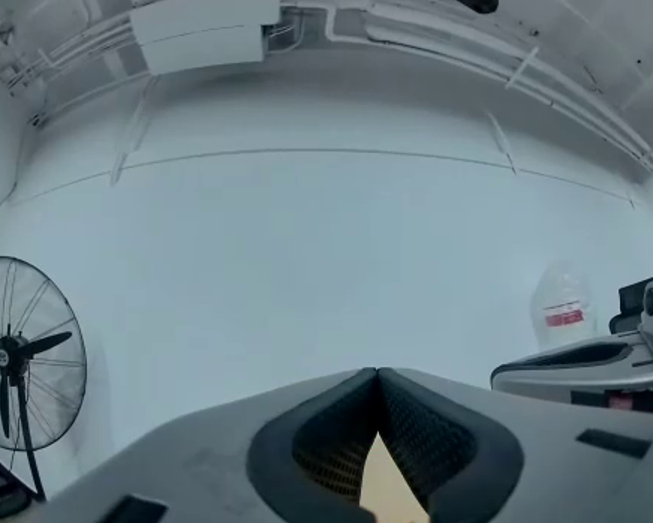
> Checking: how far is the spot at (x=397, y=204) from my camera right now? A rough figure will do. Answer in a sentence.
The picture puts the spot at (x=397, y=204) at a depth of 1025 mm.
> Work out how far the spot at (x=187, y=373) is from the camera's viewpoint. A rough figure will do. Answer in a sentence.
The range from the camera to the spot at (x=187, y=373) is 774 mm.
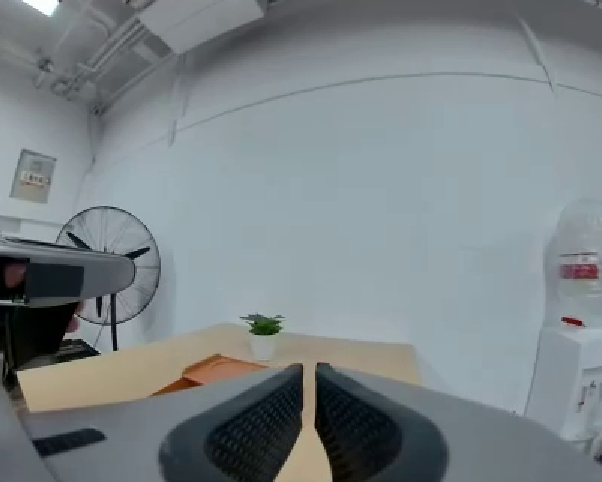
> Checking: how far is the box at (x=227, y=371) from my camera right now? A rough figure will do. Answer in a sentence.
The picture puts the box at (x=227, y=371) at a depth of 483 mm.
> Work out how far the spot at (x=245, y=152) is from the camera's viewpoint. A rough figure will do. Answer in a sentence.
The range from the camera to the spot at (x=245, y=152) is 1280 mm.
